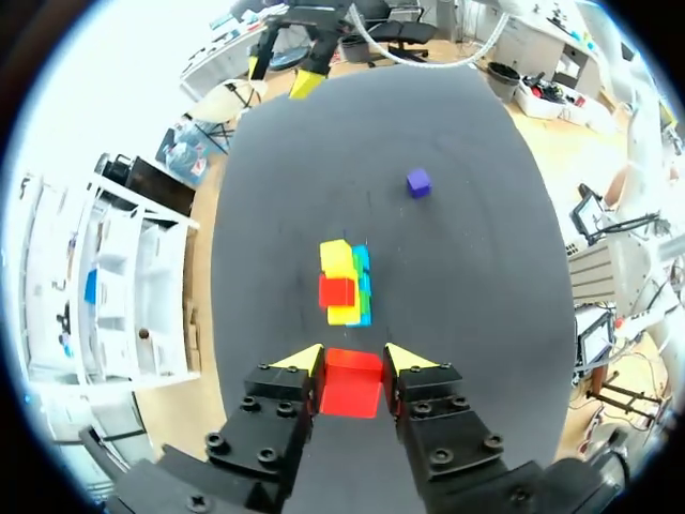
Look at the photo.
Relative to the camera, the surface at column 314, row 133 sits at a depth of 420 millimetres.
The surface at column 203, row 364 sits 1174 millimetres from the camera.
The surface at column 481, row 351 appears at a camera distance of 272 millimetres.
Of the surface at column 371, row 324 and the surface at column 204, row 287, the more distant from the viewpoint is the surface at column 204, row 287.
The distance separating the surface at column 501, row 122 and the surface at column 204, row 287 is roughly 1686 millimetres.
